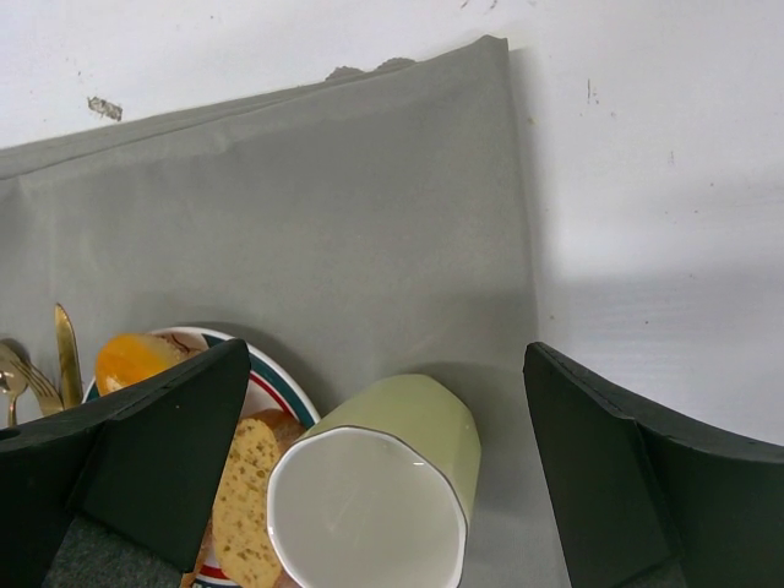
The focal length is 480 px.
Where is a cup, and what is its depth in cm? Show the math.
Pixel: (371, 493)
Edge pixels: (270, 481), (475, 481)
Size in the image = 475 - 270 = 205 px
Physical size ≈ 8.5 cm
Depth = focal length × physical size / size in the image = 480 × 8.5 / 205 = 19.9 cm
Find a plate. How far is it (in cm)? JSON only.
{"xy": [273, 388], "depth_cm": 29.7}
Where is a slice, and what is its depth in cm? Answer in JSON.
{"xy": [246, 556], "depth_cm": 29.5}
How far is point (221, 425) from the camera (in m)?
0.130
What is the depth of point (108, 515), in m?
0.083
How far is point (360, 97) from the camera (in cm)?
27.4
